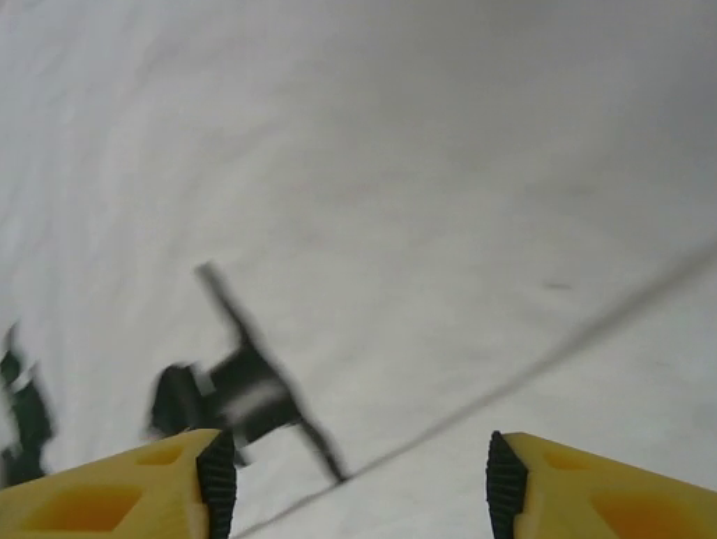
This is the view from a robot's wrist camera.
Point to the cloth, then give the depth in cm. If something is missing from the image, reply "None".

x=399, y=136, 17.9 centimetres

